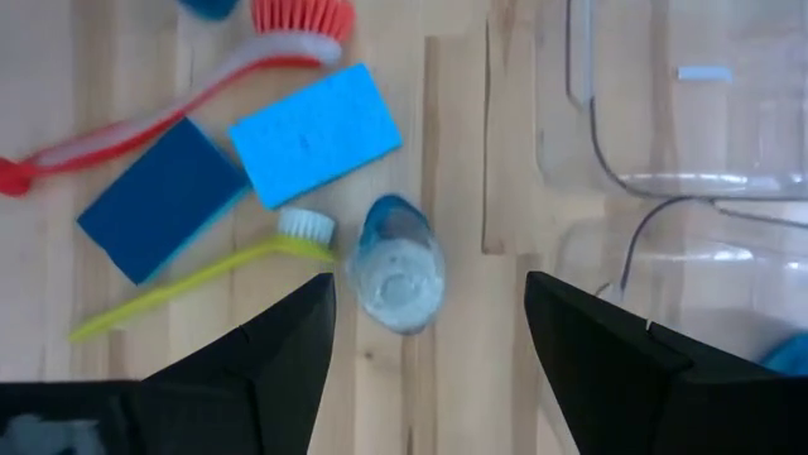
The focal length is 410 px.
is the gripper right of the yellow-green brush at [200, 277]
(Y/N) Y
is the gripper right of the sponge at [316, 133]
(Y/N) Y
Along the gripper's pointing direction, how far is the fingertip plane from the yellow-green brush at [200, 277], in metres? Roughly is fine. Roughly 0.16 metres ahead of the tips.
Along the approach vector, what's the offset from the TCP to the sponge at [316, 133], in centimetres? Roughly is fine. About 19 centimetres along the axis.
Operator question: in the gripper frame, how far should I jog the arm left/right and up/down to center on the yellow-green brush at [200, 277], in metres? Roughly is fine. The gripper should go 0.15 metres to the left and 0.08 metres down.
